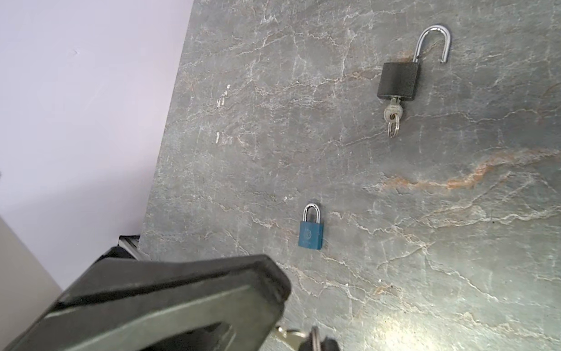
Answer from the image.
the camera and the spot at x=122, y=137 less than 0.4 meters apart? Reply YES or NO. NO
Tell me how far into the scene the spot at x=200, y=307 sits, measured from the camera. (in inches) It's 3.6 inches away.
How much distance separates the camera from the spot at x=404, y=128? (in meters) Maybe 0.254 meters.
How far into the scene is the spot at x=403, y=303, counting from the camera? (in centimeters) Its depth is about 23.5 centimeters.
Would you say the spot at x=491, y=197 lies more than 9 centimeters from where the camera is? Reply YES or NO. YES
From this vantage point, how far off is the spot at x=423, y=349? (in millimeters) About 220 millimeters from the camera.
